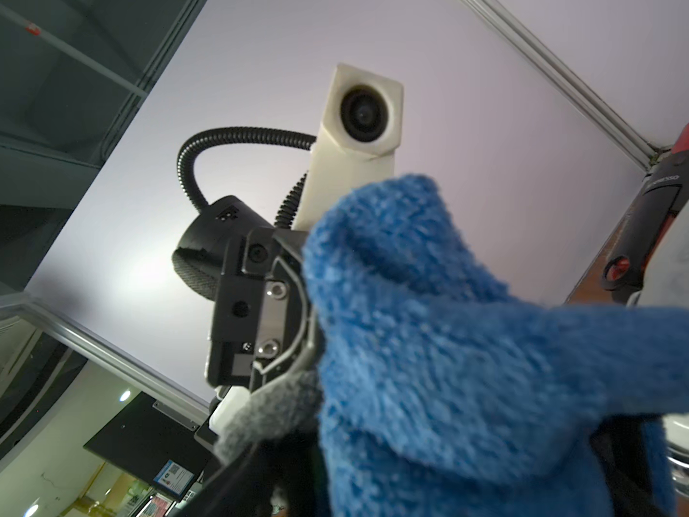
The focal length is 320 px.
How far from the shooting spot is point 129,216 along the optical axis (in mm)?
816

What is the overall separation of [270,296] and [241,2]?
2.706ft

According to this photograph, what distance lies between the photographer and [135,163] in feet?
2.661

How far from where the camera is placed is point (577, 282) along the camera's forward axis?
25.91 inches

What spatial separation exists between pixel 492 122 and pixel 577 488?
0.748 metres

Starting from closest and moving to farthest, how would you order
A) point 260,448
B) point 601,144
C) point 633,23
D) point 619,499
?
point 619,499 < point 260,448 < point 633,23 < point 601,144

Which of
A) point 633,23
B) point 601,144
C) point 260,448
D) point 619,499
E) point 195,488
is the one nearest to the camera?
point 619,499

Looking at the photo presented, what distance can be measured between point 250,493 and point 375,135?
0.134m

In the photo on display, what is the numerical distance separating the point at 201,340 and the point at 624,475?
843mm

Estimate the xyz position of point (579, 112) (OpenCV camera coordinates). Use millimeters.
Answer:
(513, -299, 639)

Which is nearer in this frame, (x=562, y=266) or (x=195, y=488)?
(x=562, y=266)

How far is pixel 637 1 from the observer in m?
0.449

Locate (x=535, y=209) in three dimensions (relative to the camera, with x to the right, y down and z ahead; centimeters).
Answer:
(42.7, -10.3, 66.2)

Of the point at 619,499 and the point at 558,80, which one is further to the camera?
the point at 558,80

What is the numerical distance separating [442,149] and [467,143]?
0.056 m

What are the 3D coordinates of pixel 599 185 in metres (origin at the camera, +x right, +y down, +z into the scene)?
(0.568, -0.153, 0.639)

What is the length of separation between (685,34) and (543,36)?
243mm

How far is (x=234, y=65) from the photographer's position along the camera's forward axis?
77.0 cm

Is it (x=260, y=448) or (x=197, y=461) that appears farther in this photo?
(x=197, y=461)

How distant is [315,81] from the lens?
0.743 metres

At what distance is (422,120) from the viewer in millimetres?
694

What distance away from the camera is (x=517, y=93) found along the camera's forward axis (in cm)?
65.7

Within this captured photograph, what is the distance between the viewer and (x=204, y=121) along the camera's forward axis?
2.572ft
